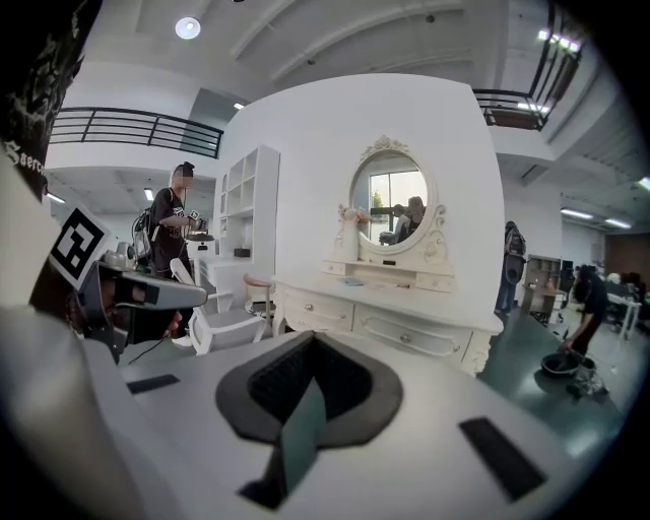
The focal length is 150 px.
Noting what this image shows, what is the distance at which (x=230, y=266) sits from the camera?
1119mm

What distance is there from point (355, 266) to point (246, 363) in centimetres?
84.7

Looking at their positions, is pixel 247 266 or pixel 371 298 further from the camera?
pixel 247 266

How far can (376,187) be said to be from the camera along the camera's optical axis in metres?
0.854

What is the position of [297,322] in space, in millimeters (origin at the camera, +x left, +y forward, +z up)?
(115, 708, -304)

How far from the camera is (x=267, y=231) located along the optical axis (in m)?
1.392

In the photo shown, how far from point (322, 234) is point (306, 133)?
3.126 ft

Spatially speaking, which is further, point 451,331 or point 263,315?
point 263,315

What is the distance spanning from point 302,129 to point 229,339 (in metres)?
1.721

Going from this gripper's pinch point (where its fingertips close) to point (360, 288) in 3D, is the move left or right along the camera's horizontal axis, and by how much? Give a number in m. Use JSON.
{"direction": "right", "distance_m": 0.174}

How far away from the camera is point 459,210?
1.906ft

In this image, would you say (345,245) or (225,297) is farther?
(225,297)

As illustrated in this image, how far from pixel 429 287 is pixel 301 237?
96.6 centimetres

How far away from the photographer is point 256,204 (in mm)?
1266

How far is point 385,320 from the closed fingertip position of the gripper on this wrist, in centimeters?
44.9

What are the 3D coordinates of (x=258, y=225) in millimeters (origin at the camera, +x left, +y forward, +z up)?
(563, 1310, 307)

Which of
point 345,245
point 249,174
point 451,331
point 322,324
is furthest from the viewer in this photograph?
point 249,174

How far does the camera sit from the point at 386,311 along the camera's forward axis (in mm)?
465

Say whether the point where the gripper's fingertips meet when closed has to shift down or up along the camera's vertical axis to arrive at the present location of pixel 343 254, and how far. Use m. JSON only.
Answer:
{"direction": "up", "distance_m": 0.085}

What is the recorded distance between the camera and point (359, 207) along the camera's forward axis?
3.070 feet

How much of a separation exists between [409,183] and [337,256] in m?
0.626

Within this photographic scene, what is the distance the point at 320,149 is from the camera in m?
1.056

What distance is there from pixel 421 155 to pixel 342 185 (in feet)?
1.693

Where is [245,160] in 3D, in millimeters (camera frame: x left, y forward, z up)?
(786, 1339, 1032)

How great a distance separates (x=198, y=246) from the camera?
6.756ft

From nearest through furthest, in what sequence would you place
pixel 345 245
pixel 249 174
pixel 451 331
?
pixel 451 331, pixel 345 245, pixel 249 174

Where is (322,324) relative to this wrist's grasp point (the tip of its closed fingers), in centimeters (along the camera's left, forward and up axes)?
(-1.4, 52.0, -22.4)
